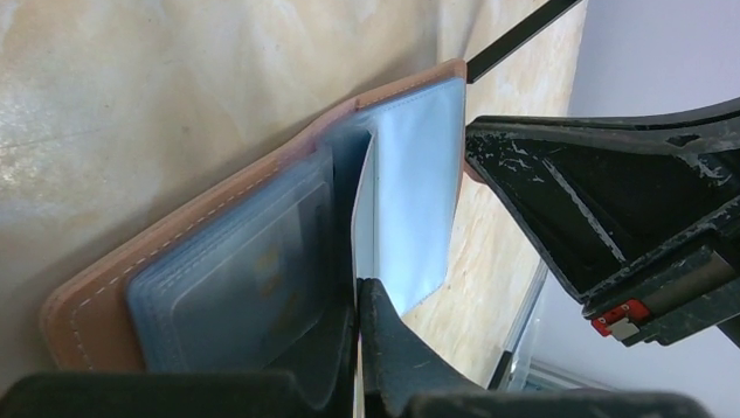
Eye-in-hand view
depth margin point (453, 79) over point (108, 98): 4.1 inches.
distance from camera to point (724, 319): 6.2 inches.
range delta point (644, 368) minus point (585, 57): 7.7 inches.
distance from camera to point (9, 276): 3.0 inches.
